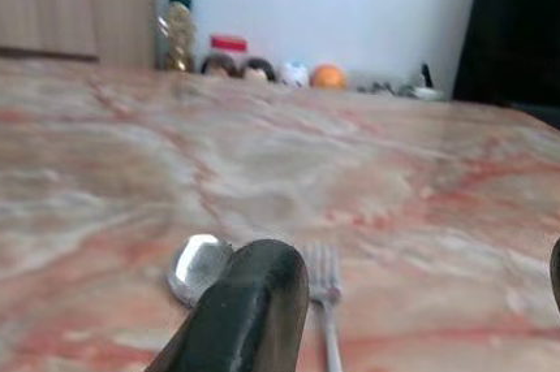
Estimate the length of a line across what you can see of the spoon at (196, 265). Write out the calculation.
Physical size: about 4.1 cm
Edge pixels: (173, 292), (219, 240)
Size in the image = sqrt((219 - 173)^2 + (292 - 240)^2) = 69 px
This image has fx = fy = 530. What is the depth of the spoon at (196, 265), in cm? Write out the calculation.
Distance from the camera = focal length * physical size / size in the image = 530 * 4.1 / 69 = 31.5 cm
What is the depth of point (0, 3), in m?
0.868
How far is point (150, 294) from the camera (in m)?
0.296
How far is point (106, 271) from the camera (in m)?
0.310
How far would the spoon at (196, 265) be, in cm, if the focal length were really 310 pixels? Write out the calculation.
Distance from the camera = focal length * physical size / size in the image = 310 * 4.1 / 69 = 18.4 cm
